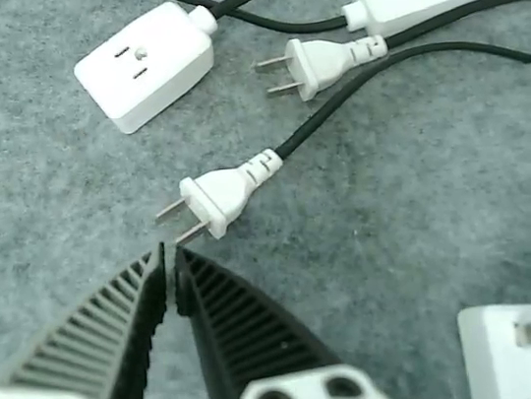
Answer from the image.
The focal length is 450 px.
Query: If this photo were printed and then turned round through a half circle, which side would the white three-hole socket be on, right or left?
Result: right
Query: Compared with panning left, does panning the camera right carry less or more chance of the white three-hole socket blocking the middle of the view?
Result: less
